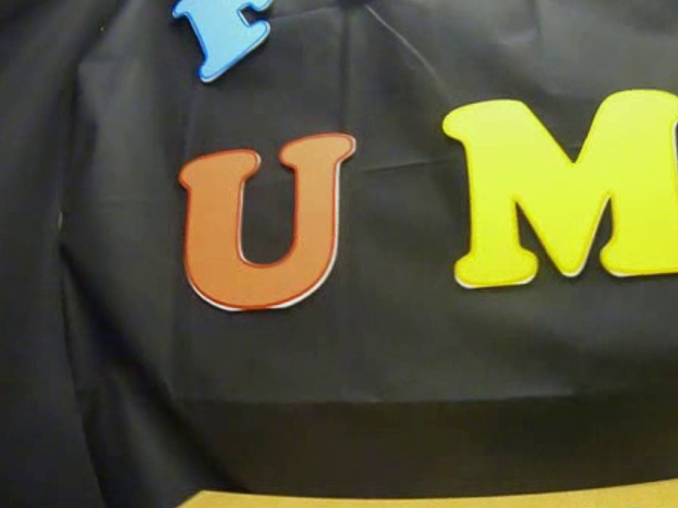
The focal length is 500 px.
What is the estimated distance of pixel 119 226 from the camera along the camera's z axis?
0.767 metres

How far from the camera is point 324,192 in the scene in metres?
0.707

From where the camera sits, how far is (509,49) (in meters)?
0.639

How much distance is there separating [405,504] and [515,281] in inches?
14.68

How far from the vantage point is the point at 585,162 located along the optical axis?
58.7cm

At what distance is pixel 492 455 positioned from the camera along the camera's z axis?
0.590 metres

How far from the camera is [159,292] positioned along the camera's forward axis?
767 mm

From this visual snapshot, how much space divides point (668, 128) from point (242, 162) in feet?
2.096

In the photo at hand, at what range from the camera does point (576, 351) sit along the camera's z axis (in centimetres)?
56.5

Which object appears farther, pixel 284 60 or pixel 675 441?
pixel 284 60

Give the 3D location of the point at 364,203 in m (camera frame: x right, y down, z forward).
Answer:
(0.034, -0.080, 0.687)

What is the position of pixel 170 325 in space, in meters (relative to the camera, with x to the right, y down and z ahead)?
(-0.280, 0.122, 0.759)

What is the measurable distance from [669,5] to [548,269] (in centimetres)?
55.7

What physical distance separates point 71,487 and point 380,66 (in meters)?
0.950

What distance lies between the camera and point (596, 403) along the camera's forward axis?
1.816ft

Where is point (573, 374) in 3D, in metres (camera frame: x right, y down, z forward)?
(0.301, 0.178, 0.563)

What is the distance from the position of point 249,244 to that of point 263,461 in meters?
0.374

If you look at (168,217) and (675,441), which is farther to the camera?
(168,217)

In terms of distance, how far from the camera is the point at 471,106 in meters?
0.648

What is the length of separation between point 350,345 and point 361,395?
0.265 ft
